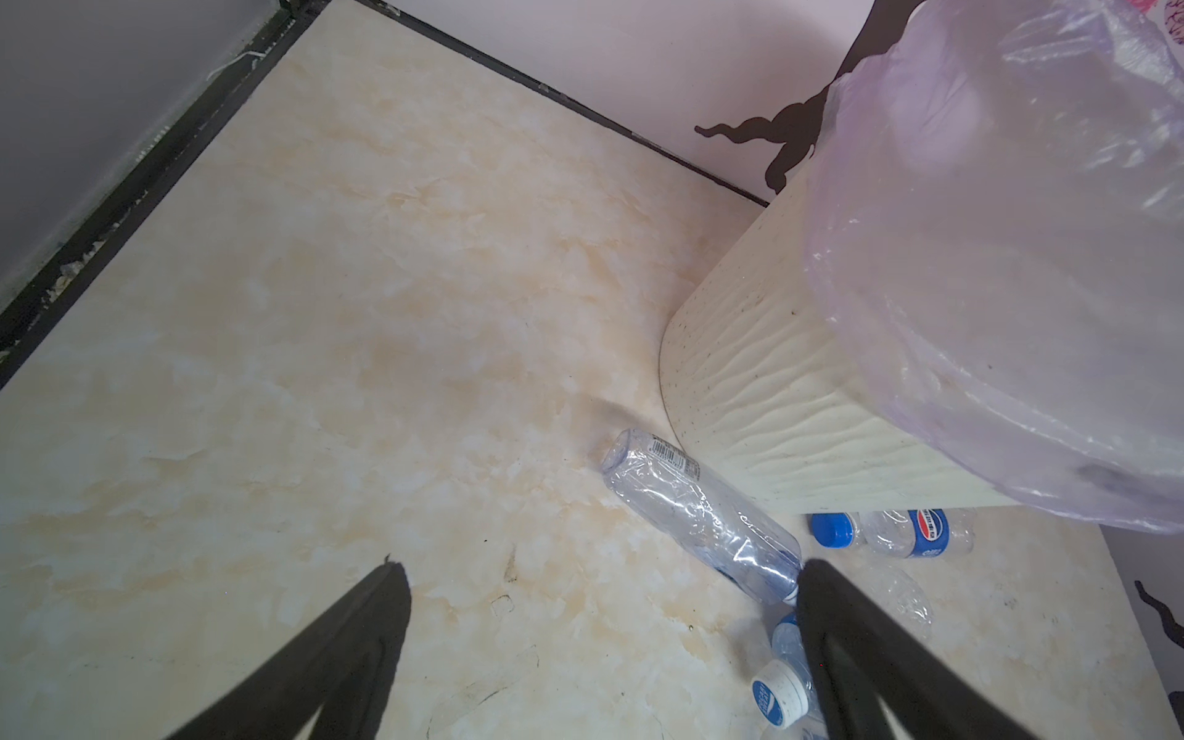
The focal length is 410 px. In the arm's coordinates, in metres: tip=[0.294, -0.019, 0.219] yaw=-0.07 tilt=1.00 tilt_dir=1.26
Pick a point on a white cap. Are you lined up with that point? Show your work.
White cap: pixel (779, 689)
Where the gripper would land if lowered vertically: (479, 589)
Offset right in the image ≈ 0.195 m
Offset up in the image ≈ -0.056 m
Image right, in the arm's axes = (cos(yaw), sin(yaw)) = (cos(-0.07), sin(-0.07)) = (0.998, -0.070)
Image up, in the arm's axes = (-sin(yaw), cos(yaw)) = (0.070, 0.998)
Move = offset right * image right + offset up * image up = 0.195 * (0.998, -0.070) + (-0.056) * (0.070, 0.998) = (0.191, -0.070) m
Goal = tip + move = (0.294, -0.019) + (0.191, -0.070) = (0.485, -0.089) m
Distance to move = sqrt(0.191^2 + (-0.070)^2) = 0.203 m
Lined up (within 0.02 m)? 0.203 >= 0.02, so no
